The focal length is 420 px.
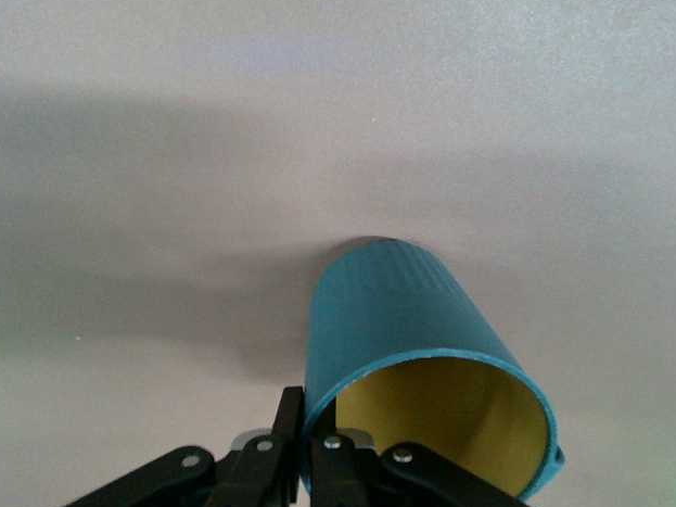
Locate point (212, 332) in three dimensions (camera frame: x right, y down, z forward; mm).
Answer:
(-69, 43, 228)

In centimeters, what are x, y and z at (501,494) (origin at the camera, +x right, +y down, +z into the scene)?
(3.7, 5.4, 9.3)

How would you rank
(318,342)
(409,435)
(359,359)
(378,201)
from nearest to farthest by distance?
(359,359), (318,342), (409,435), (378,201)

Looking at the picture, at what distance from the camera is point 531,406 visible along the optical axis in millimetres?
135

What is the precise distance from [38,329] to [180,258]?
0.09 m

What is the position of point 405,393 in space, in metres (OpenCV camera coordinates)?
(0.033, 0.068, 0.203)

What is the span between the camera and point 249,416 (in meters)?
0.25

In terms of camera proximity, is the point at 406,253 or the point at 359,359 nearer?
the point at 359,359

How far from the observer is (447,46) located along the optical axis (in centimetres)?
17.5

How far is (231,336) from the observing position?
22.9cm

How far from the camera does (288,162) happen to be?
19.2 centimetres

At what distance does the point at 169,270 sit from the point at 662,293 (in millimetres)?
262

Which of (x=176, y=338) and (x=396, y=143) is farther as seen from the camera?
(x=176, y=338)

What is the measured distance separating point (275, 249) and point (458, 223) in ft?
0.30

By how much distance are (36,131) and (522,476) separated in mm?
237

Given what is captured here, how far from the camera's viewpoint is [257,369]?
23.9 centimetres

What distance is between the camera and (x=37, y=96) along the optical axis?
7.02 inches

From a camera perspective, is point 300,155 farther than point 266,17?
Yes

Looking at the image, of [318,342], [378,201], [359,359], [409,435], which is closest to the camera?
[359,359]

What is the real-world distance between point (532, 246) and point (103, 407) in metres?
0.26

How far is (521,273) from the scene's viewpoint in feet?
0.72

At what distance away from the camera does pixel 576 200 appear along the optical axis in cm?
20.3

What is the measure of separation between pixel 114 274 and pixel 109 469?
0.15m
